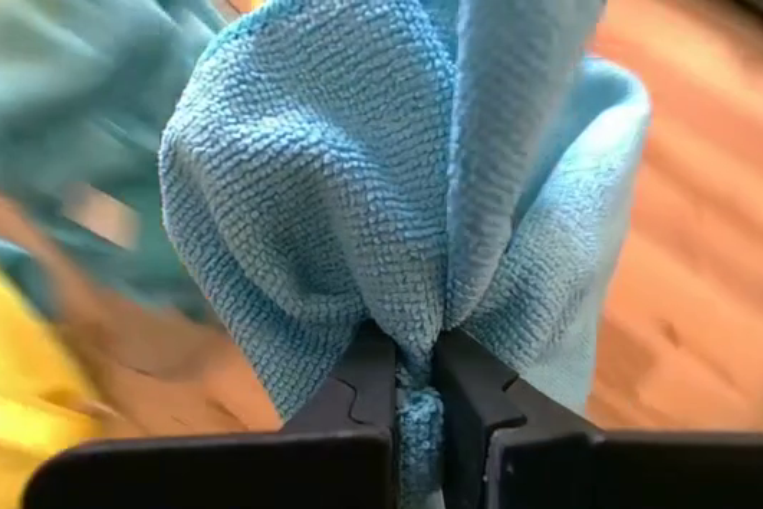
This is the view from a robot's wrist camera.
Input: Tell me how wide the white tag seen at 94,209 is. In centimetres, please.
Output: ~2.0 centimetres
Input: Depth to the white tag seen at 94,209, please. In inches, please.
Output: ~9.5 inches
